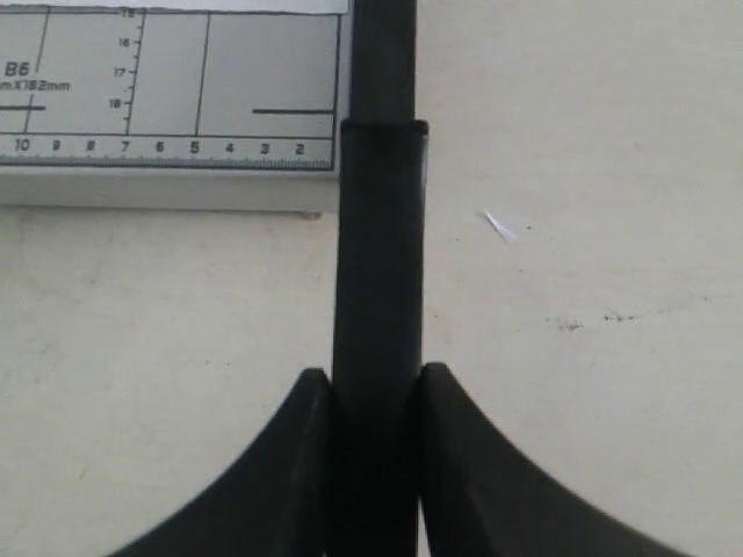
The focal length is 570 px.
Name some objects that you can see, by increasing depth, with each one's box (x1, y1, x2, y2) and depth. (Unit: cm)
1. gray paper cutter: [0, 7, 352, 212], 16.8 cm
2. small white paper scrap: [482, 209, 518, 244], 19.0 cm

